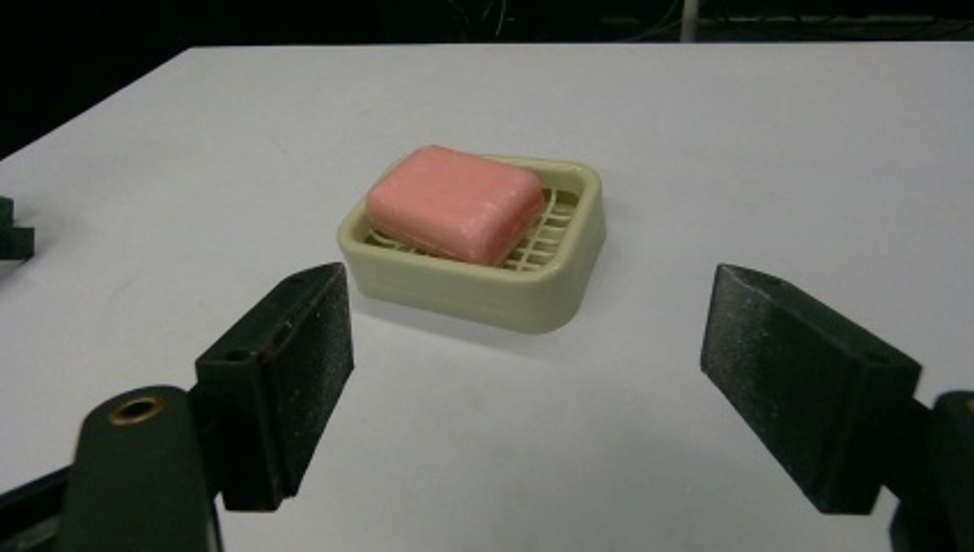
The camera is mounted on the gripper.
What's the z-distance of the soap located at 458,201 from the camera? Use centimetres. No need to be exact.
About 23 cm
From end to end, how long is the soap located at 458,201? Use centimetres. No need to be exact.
About 8 cm
